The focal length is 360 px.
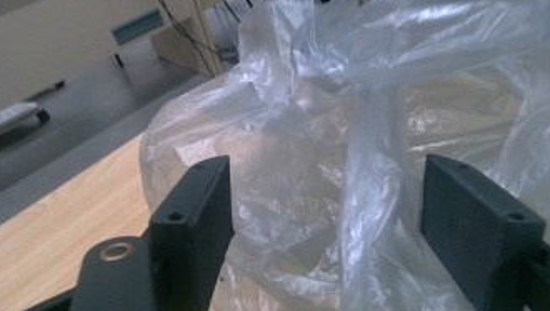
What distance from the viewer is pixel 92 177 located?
1.402ft

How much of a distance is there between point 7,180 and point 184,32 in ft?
3.122

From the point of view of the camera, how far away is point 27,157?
1567 mm

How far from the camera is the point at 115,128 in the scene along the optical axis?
1.616m

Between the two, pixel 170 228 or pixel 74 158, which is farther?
pixel 74 158

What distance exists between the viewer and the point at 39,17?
3.955 feet

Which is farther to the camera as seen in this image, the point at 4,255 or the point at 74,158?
the point at 74,158

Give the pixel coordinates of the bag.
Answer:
(437, 87)

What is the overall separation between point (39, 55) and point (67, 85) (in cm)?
81.5

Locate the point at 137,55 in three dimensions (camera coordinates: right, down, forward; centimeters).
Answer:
(-80.1, -58.3, 214.9)

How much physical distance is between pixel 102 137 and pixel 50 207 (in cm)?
129.5

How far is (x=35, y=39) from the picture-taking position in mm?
1229

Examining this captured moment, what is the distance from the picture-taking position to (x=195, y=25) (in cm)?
161.6

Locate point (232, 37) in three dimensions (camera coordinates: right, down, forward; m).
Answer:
(-0.224, -0.629, 1.943)

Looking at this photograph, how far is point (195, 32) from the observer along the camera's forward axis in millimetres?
1647

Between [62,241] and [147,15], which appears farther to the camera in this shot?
[147,15]

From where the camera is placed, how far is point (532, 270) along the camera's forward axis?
0.213 ft

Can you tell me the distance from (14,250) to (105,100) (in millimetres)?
1611
